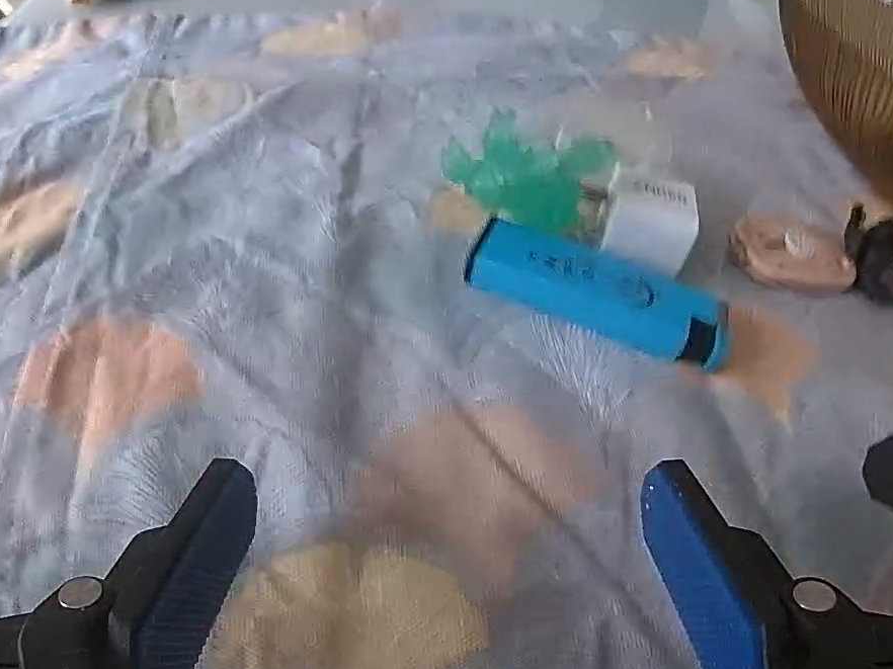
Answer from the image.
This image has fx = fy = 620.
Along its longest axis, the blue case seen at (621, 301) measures 3.2 inches.
